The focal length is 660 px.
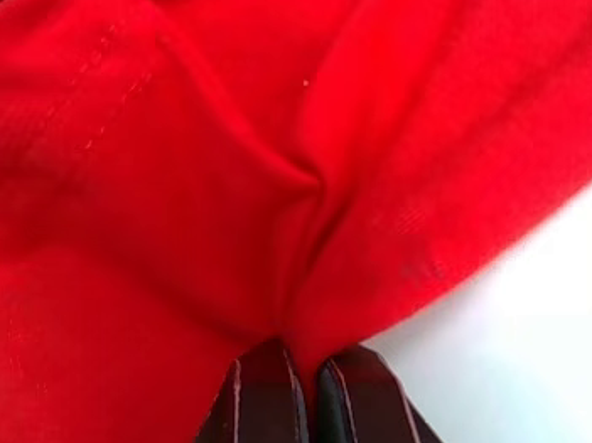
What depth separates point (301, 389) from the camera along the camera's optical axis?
0.243 ft

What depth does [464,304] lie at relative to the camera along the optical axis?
0.085m

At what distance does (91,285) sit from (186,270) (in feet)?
0.056

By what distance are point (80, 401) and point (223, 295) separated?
0.091 ft

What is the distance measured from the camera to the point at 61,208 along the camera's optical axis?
0.336 ft

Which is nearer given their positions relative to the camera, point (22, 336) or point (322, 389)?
point (322, 389)

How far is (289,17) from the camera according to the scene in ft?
0.335

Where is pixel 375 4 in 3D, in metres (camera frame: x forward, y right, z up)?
(0.093, 0.011, 0.029)

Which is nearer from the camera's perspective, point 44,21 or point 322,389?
point 322,389

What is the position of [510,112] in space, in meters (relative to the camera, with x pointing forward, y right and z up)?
(0.084, 0.026, 0.013)

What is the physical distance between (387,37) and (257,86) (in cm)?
2.1

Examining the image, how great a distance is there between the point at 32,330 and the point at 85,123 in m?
0.033

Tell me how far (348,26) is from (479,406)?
0.054 meters

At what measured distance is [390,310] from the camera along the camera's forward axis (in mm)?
83

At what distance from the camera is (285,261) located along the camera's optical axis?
90 millimetres

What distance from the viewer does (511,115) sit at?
84 mm

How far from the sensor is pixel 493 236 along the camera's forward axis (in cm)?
8.3

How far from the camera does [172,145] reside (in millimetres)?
97

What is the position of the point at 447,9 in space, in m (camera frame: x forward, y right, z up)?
(0.090, 0.020, 0.027)
